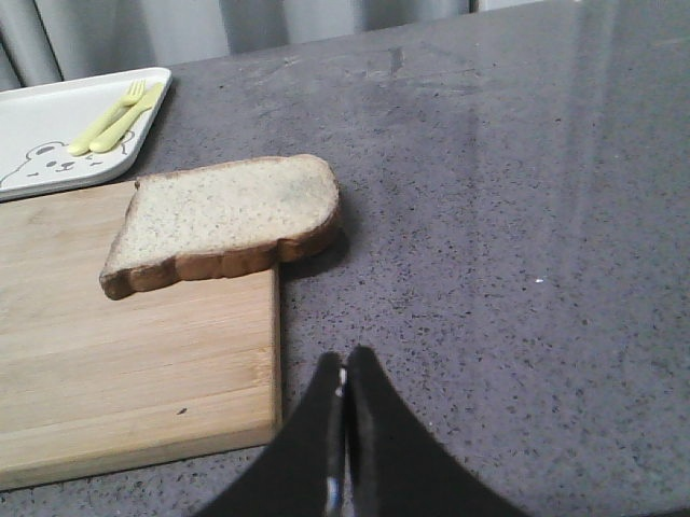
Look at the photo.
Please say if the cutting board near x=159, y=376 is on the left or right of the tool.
For the cutting board near x=159, y=376, it's left.
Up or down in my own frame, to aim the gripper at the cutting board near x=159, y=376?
Move the gripper down.
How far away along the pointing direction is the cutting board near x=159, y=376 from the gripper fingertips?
4.5in forward.
